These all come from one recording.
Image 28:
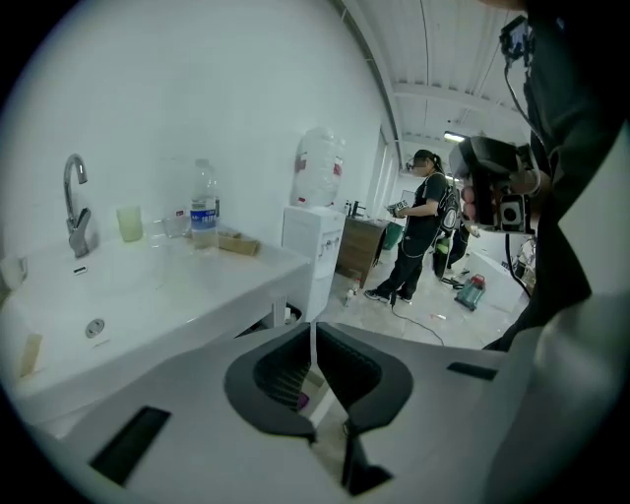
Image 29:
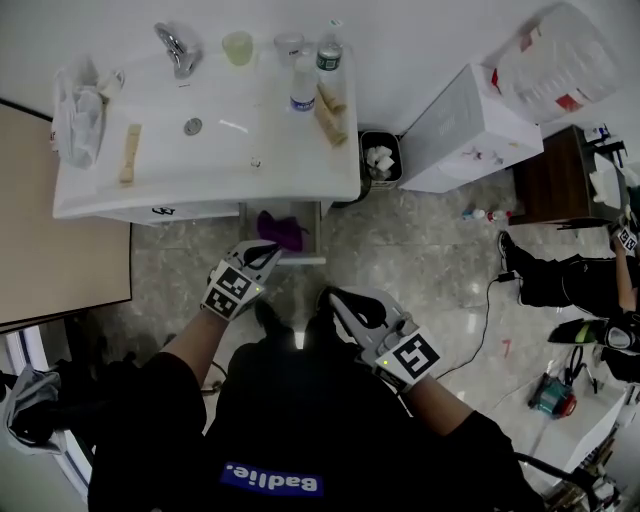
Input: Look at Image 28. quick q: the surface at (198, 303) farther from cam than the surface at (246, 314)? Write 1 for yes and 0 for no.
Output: 0
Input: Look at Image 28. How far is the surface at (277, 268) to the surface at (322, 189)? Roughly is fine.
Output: 0.65 m
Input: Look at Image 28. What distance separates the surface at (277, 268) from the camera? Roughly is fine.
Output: 0.28 m
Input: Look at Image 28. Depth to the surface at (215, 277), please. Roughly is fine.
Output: 0.25 m
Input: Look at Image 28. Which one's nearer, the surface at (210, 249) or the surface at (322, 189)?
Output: the surface at (210, 249)
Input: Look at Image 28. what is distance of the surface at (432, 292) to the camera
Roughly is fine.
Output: 1.70 m
